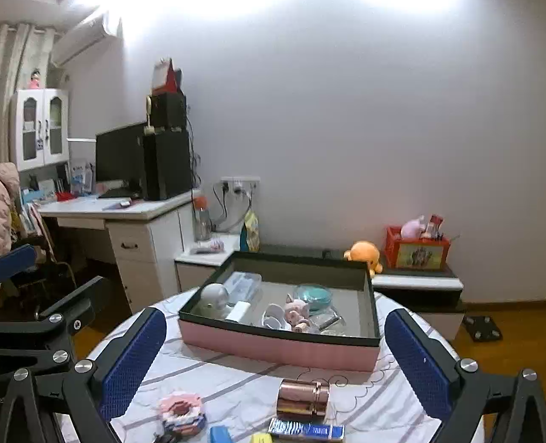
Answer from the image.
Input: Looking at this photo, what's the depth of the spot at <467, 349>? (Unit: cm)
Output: 103 centimetres.
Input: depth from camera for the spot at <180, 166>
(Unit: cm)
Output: 138 centimetres.
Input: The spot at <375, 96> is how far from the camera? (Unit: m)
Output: 1.20 metres.
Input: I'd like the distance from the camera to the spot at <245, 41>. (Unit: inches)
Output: 50 inches.
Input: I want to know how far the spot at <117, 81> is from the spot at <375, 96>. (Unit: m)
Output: 1.77 metres.
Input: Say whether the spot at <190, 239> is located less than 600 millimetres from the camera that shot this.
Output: No.
